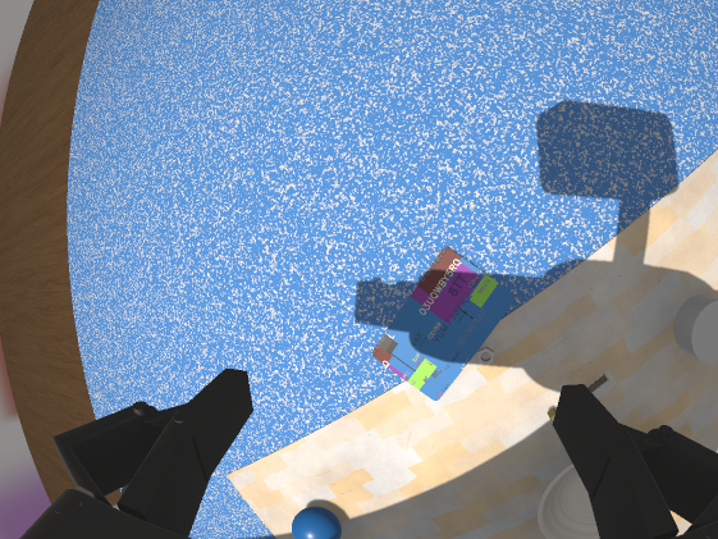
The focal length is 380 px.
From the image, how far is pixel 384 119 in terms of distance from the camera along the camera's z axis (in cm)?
23.5

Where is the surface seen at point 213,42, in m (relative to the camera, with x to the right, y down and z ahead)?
(-0.140, -0.204, 0.287)

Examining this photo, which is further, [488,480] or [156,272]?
[156,272]

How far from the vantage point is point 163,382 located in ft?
1.071

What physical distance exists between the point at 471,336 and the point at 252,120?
22.4 centimetres

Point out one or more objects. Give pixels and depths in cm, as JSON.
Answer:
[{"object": "nut", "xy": [485, 361], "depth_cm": 21.4}, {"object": "ball", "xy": [316, 529], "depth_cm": 23.5}, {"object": "cylinder", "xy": [707, 328], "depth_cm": 14.6}, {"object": "card", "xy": [443, 324], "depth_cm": 22.6}]

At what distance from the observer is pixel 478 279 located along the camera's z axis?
8.55 inches

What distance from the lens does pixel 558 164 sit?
0.650ft

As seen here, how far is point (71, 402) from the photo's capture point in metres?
1.981

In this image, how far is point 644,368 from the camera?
0.598 ft

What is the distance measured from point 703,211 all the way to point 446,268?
0.175 metres

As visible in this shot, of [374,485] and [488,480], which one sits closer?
[488,480]

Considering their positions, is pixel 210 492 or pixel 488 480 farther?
pixel 210 492

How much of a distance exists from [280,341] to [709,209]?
31.0 cm

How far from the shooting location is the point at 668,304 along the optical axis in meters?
0.175

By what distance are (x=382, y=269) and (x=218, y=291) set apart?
0.139 m

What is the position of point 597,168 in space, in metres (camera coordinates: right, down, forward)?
(0.142, -0.061, 0.189)

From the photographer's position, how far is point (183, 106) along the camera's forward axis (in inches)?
11.80
